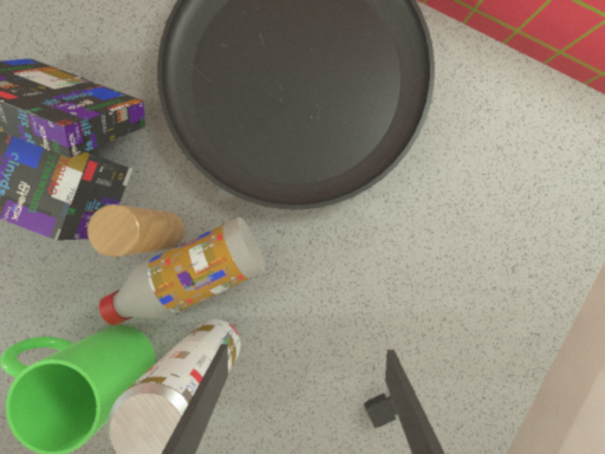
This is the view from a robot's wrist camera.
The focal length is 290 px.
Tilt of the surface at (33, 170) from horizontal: 0 degrees
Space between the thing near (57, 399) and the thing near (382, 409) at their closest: 8.8 inches
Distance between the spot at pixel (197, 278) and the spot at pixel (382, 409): 8.8 inches
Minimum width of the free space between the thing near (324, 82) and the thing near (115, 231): 2.0 inches
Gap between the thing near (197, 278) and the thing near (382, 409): 6.8 inches
